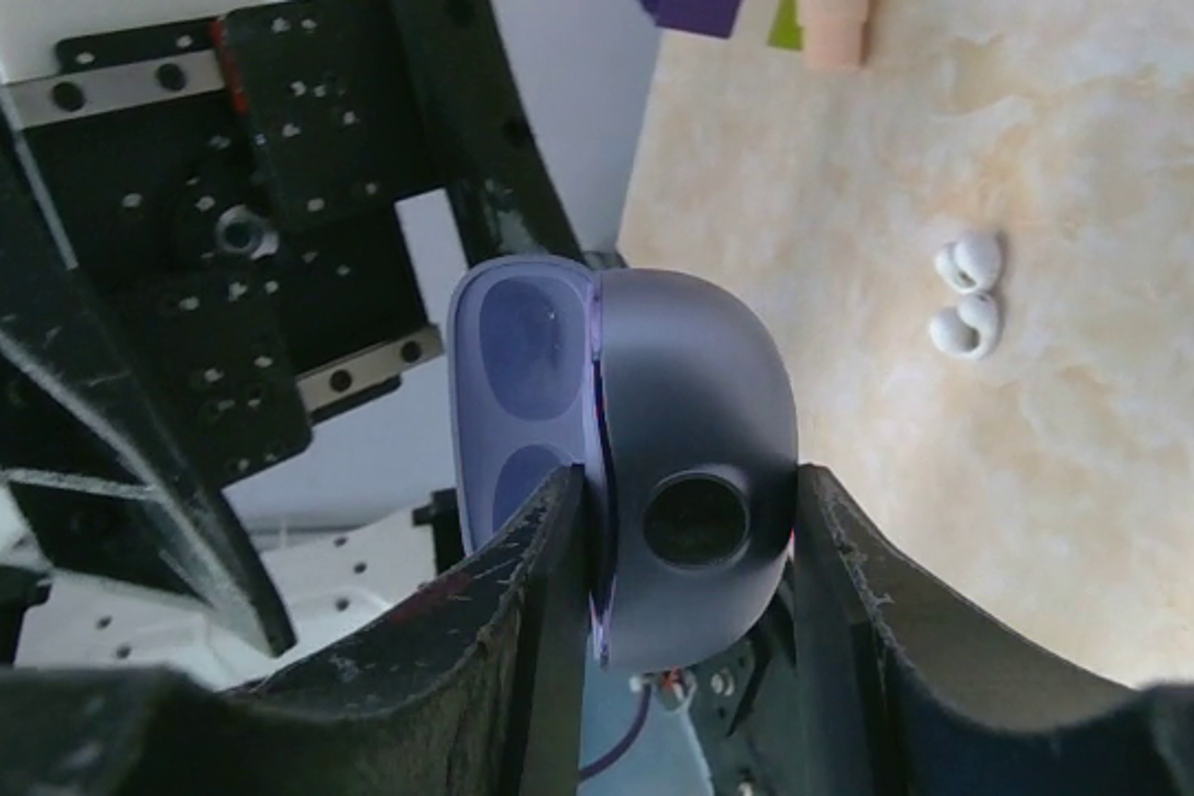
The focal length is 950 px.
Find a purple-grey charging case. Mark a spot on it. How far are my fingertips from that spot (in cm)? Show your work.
Where the fingertips would meet: pixel (698, 485), depth ≈ 14.9 cm
Purple-grey charging case: pixel (616, 363), depth ≈ 12.7 cm
Forward = object depth − fingertip depth = 12.7 − 14.9 = -2.2 cm
Right of the fingertips ≈ -1.0 cm
Down from the fingertips ≈ -1.9 cm
Total distance = √(forward² + right² + down²) = √((-2.2)² + (-1.0)² + (-1.9)²) = 3.1 cm
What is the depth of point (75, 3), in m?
0.197
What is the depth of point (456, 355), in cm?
15.0
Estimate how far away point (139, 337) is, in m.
0.203
